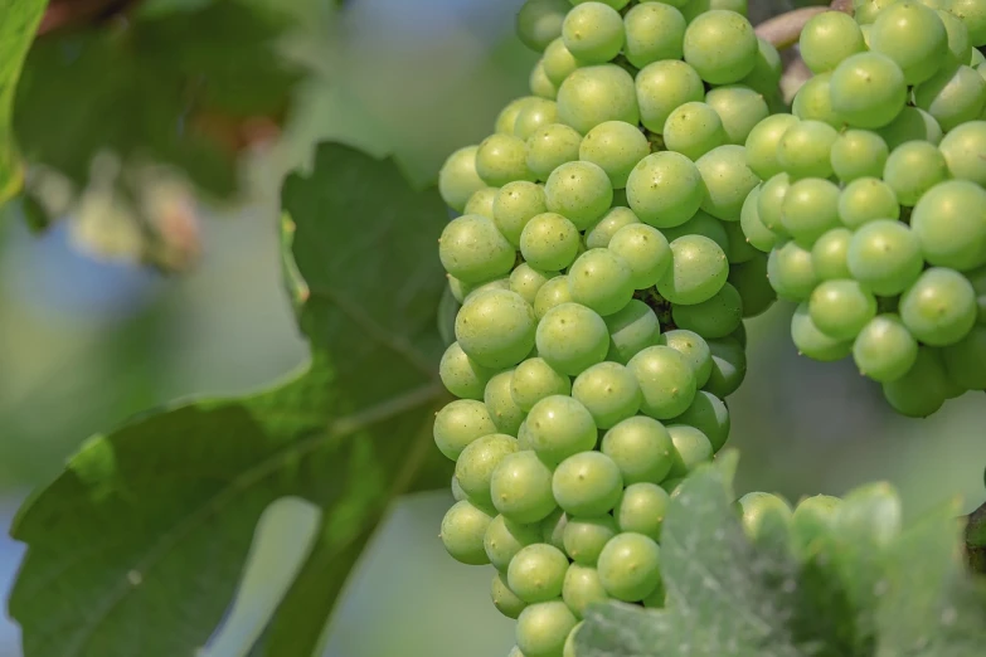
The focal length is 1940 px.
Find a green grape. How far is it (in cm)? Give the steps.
Position in the image: (597, 97)
Edges: (558, 103), (635, 92)
Size in the image = sqrt((635 - 558)^2 + (103 - 92)^2) = 78 px
True size: about 1.3 cm
Distance = focal length * true size / size in the image = 1940 * 1.3 / 78 = 32.3 cm
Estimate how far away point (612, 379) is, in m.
0.301
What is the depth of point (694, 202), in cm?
31.2
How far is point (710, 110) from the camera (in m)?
0.319
